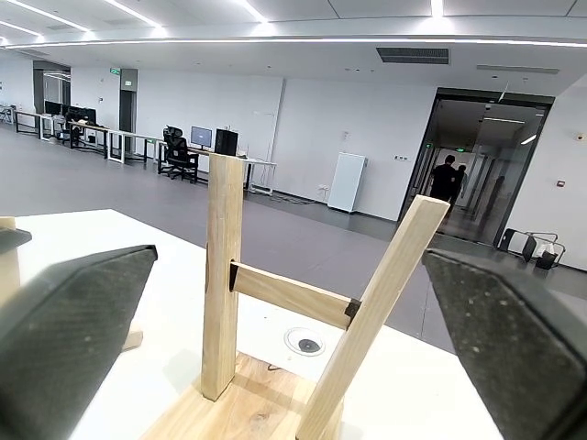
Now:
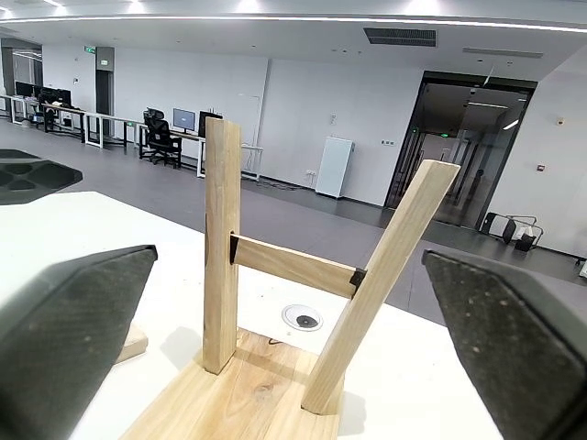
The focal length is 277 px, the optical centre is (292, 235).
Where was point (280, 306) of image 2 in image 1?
[282, 329]
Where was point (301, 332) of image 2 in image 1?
[302, 357]
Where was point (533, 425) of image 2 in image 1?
on the gripper
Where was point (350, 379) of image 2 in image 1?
[349, 407]
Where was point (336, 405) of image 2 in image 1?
[331, 437]
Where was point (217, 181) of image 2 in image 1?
[219, 212]
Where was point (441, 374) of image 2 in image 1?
[445, 406]
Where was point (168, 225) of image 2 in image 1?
[179, 244]
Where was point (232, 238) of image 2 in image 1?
[232, 266]
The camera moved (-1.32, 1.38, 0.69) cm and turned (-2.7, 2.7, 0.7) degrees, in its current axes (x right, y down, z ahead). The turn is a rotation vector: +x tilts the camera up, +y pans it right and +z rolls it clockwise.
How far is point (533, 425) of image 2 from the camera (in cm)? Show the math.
Same point in image 1: it moves with the camera, so can't triangulate
Depth by eye ≈ 5.3 cm
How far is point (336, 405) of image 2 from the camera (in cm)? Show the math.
Same point in image 1: (331, 437)
Lens distortion: small
Without the rotation = (331, 437) rotated by (2.7, -2.7, -0.7) degrees = (319, 416)
Shift in x = 319 - 336 = -17 px
Pixels from centre = 319 - 292 = 27 px
Depth = (focal length × move right - pixels from centre × move ahead) / shift = (277 × (-1.32) - 27 × 0.69) / (-17) = (-365.64 - 18.63) / (-17) = -384.27 / (-17) = 22.6 cm
